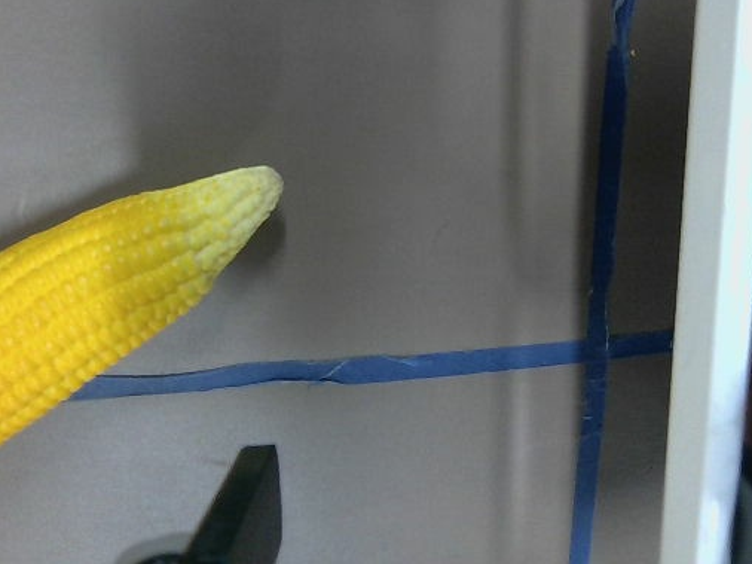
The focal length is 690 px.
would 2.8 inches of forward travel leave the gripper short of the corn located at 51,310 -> no
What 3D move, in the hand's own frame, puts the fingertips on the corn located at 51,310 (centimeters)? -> It's 11.8 centimeters to the left, 2.6 centimeters up and 3.3 centimeters forward in the gripper's frame.
